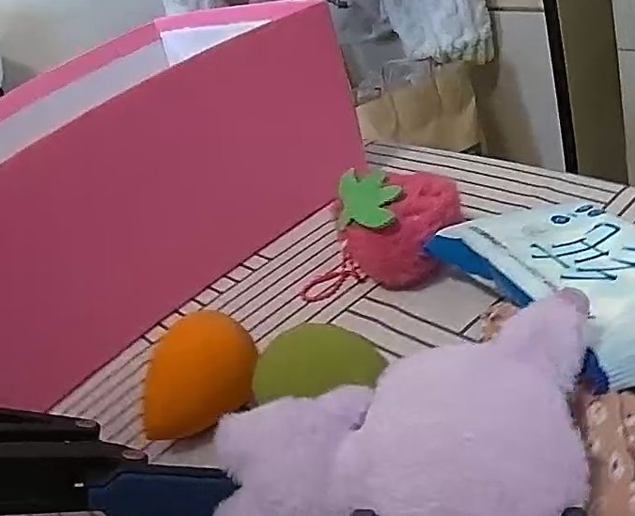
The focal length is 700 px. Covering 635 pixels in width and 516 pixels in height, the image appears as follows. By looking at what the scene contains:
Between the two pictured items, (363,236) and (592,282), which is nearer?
(592,282)

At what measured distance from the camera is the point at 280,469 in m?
0.170

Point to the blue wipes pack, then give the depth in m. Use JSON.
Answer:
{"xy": [623, 283], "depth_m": 0.203}

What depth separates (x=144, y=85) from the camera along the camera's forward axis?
295 mm

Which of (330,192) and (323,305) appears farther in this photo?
(330,192)

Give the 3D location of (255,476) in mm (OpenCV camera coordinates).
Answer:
(-17, 55, 174)

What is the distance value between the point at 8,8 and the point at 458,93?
94.6 centimetres

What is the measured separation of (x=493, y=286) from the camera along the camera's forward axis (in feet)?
0.821

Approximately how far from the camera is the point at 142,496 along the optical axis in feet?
0.576

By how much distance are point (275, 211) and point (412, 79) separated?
87.4 centimetres

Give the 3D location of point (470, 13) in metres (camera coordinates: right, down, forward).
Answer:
(0.253, -0.443, 1.183)

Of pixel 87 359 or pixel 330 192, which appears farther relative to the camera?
pixel 330 192

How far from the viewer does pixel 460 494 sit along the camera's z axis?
0.141 m

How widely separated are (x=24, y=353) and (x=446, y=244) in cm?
18.3

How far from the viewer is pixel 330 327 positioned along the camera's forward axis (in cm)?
21.8

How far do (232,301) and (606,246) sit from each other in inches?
6.67

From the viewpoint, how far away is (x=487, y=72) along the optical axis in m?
1.263

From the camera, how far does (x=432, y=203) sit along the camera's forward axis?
0.930ft

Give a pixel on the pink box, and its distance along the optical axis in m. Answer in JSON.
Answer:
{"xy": [97, 245], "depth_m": 0.298}
